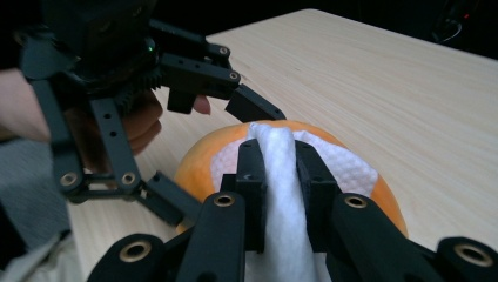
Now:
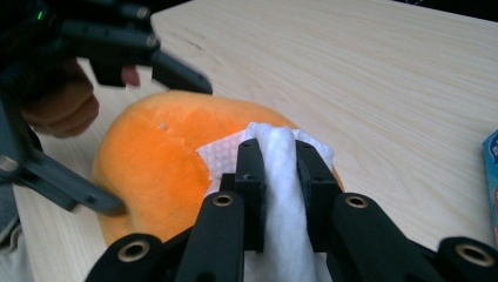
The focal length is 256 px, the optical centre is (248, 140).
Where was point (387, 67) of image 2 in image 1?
[438, 116]
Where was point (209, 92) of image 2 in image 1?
hidden
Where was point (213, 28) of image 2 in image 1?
[257, 59]
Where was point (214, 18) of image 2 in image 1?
[258, 48]
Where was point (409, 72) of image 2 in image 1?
[463, 123]
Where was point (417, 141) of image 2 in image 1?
[480, 202]
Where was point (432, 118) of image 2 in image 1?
[495, 177]
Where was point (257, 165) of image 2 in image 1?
on the gripper
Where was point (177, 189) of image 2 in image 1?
hidden
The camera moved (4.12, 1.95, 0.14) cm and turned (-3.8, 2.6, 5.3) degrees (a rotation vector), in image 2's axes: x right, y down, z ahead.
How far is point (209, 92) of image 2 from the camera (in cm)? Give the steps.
Match in image 1: hidden, so can't triangulate
Estimated depth ≈ 14.8 cm
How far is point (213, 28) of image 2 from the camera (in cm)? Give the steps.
Match in image 1: (257, 59)
Lens distortion: small
Without the rotation = (257, 59) rotated by (3.8, -2.6, -5.3) degrees = (237, 40)
Parallax in x = 237 - 213 = 24 px
Pixels from centre = 237 - 248 = -11 px
Depth = (focal length × move right - pixels from centre × move ahead) / parallax = (256 × 4.12 - (-11) × 0.14) / 24 = (1054.72 - (-1.54)) / 24 = 1056.26 / 24 = 44.0 cm
